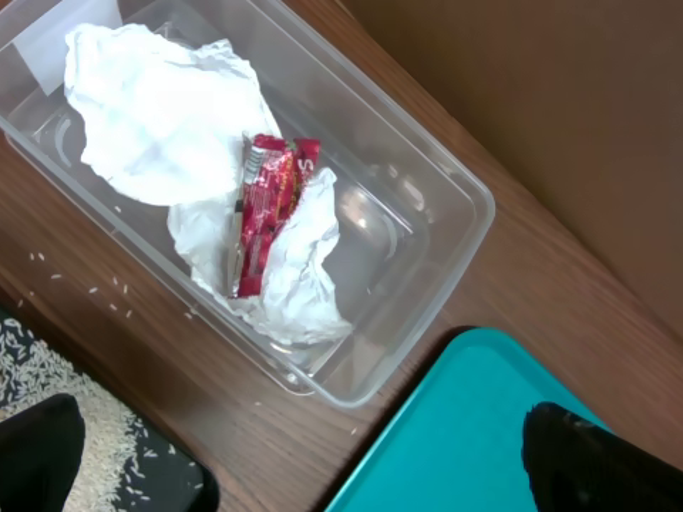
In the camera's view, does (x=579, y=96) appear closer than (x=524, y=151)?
Yes

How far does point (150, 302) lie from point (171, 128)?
0.451ft

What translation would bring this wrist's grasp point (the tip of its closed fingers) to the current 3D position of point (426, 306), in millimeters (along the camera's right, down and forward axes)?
(62, -1, 210)

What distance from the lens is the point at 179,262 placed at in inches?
13.88

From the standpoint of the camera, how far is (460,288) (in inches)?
17.04

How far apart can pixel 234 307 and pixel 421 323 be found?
130mm

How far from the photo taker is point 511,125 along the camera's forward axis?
435mm

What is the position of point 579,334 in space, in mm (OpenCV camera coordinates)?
(229, 77, 464)

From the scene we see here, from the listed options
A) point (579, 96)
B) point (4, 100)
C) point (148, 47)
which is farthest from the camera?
point (579, 96)

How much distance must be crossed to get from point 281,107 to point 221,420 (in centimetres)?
26.3

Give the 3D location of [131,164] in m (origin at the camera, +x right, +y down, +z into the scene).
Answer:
(-0.161, -0.070, 0.343)

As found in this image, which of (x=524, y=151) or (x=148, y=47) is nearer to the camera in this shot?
(x=148, y=47)

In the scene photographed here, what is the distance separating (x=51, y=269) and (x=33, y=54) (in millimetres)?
149

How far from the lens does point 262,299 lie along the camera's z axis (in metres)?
0.35

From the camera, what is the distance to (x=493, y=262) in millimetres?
449

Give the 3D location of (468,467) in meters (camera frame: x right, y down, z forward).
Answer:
(0.107, 0.180, 0.400)

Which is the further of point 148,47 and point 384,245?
point 384,245

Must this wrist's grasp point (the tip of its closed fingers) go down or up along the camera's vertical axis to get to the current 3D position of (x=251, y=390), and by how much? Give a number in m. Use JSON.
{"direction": "down", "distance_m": 0.072}

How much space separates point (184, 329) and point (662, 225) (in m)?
0.40

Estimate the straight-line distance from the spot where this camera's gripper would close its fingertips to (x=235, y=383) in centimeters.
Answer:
27.9

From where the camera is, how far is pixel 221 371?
354 millimetres

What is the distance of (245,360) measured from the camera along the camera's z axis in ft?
1.18

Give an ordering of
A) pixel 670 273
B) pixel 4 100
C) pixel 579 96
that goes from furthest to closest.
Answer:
pixel 670 273
pixel 579 96
pixel 4 100

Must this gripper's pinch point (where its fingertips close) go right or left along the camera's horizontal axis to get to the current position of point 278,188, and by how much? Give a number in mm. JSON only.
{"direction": "left", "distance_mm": 41}

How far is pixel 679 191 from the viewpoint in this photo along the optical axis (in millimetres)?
372

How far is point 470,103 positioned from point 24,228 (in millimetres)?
397

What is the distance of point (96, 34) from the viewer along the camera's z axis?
31.5cm
